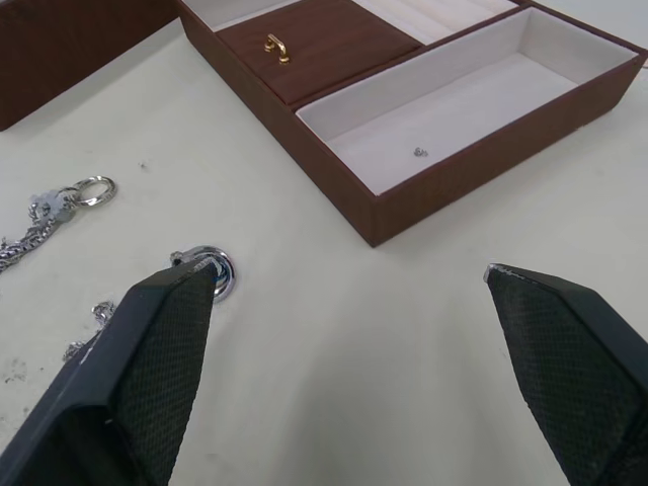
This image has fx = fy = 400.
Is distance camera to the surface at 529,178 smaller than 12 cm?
no
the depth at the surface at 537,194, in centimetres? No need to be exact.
Its depth is about 17 cm.
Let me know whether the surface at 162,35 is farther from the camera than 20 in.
no
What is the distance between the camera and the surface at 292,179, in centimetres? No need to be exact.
Around 18 cm.
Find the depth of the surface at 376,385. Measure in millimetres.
123 mm, roughly.
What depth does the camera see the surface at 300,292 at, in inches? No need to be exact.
Around 6 in.
